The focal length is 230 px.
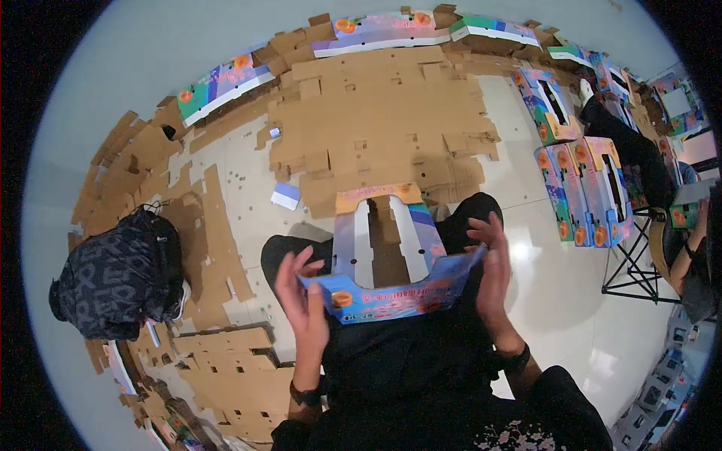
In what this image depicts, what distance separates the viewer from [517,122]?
776mm

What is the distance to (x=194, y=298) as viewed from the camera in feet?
2.514

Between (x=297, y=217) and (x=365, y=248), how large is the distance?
38.0 cm

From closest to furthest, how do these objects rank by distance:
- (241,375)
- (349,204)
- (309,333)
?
(309,333), (349,204), (241,375)

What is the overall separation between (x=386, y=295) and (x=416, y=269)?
0.101 m

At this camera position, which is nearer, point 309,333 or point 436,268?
point 309,333

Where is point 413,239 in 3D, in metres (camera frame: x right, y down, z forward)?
(0.091, 0.001, 0.521)

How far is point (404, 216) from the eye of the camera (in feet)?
1.911

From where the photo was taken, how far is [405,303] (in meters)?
0.406

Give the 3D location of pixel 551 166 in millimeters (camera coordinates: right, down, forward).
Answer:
(713, -289, 691)

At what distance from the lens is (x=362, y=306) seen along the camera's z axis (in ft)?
1.310

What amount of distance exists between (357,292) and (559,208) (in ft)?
2.915

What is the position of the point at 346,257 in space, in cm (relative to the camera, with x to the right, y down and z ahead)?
(-6.1, 4.2, 50.9)

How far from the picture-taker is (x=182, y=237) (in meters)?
0.773

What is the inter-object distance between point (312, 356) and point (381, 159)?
608 mm

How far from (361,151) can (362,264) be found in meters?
0.419

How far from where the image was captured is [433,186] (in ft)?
2.424

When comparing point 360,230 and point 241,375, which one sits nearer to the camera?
point 360,230

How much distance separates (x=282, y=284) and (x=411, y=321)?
276 mm

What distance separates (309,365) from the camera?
319 millimetres

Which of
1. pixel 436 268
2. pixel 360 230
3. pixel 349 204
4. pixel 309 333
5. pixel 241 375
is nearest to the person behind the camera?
pixel 309 333

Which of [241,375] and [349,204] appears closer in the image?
[349,204]

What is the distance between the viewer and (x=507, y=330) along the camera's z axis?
315 millimetres
